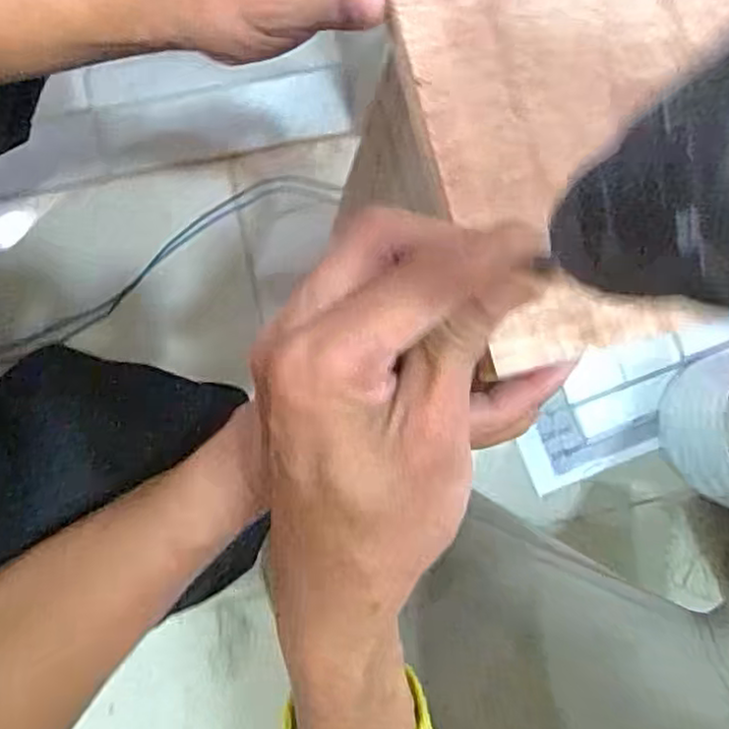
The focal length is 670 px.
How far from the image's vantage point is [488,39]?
262 mm

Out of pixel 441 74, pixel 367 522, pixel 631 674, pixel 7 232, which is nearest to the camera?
pixel 367 522

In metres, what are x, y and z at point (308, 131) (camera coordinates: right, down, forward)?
(-0.068, -0.284, 0.781)

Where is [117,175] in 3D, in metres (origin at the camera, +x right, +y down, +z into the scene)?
(-0.296, -0.226, 0.756)

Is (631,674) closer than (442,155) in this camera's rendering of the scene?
No

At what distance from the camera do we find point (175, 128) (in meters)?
0.749

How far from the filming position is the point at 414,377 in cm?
22.5

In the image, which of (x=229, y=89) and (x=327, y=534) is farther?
(x=229, y=89)

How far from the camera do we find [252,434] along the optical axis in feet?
1.111

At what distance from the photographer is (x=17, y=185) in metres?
0.728

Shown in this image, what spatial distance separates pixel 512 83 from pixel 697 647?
0.429 m

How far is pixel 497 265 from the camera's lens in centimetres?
20.9

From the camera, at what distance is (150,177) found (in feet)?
2.509

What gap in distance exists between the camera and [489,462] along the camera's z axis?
32.31 inches

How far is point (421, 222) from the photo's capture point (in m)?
0.220

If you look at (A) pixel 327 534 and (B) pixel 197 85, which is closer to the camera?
(A) pixel 327 534

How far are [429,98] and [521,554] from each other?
0.420 metres

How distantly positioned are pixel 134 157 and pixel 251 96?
0.518 ft

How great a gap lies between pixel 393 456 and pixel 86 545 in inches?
7.42

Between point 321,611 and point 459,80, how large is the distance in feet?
0.659

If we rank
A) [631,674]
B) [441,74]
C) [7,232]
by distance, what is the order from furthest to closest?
1. [7,232]
2. [631,674]
3. [441,74]

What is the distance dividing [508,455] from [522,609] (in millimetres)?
282

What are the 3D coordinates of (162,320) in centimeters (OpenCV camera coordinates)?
(-23.1, -5.2, 74.8)
